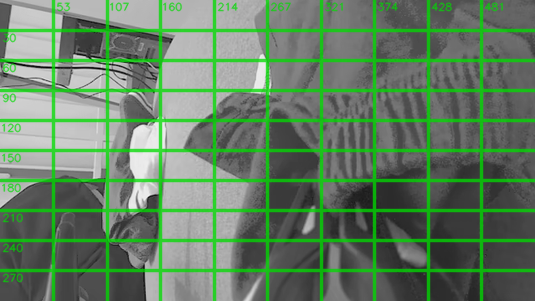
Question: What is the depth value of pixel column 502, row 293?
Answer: It's about 14cm away.

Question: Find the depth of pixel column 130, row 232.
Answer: Maybe 58cm.

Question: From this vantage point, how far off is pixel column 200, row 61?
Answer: Looks like 49cm.

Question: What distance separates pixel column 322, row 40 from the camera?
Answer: Approximately 16cm.

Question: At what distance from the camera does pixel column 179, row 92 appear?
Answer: Around 55cm.

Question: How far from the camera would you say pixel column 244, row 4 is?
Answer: Depth: 39cm.

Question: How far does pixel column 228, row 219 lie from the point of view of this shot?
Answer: The camera is 36cm from pixel column 228, row 219.

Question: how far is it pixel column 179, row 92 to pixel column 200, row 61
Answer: Around 7cm, point to point.

